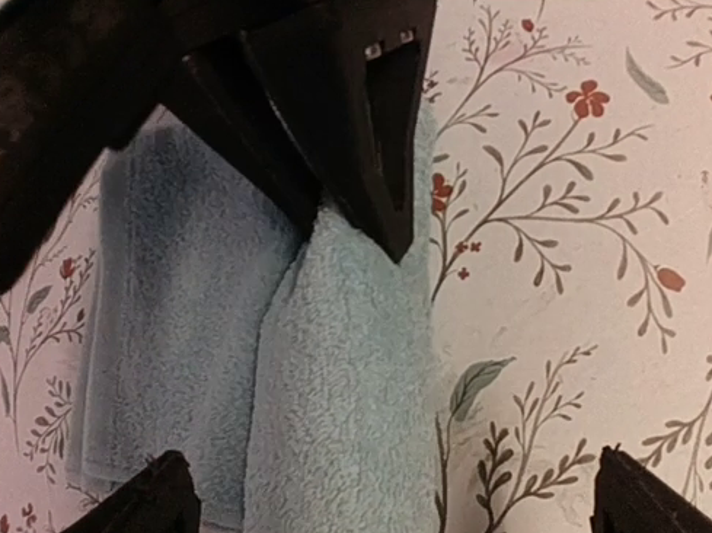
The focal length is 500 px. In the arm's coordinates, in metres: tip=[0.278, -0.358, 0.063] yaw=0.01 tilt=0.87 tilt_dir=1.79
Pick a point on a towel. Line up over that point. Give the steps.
Towel: pixel (341, 476)
Going straight down, the gripper lands at: (416, 474)
Gap right in the picture ~ -0.015 m
Gap up in the picture ~ 0.000 m
Picture right, in the arm's axes = (cos(yaw), sin(yaw)) = (cos(0.01), sin(0.01)) = (1.000, 0.010)
Picture up, in the arm's axes = (-sin(yaw), cos(yaw)) = (-0.010, 1.000)
Move = gap right * picture right + gap up * picture up = -0.015 * (1.000, 0.010) + 0.000 * (-0.010, 1.000) = (-0.015, 0.000) m
New position = tip + move = (0.278, -0.358) + (-0.015, 0.000) = (0.263, -0.358) m
Distance to move = sqrt((-0.015)**2 + 0.000**2) = 0.015 m
Lined up already (within 0.02 m)? 0.015 < 0.02, so yes
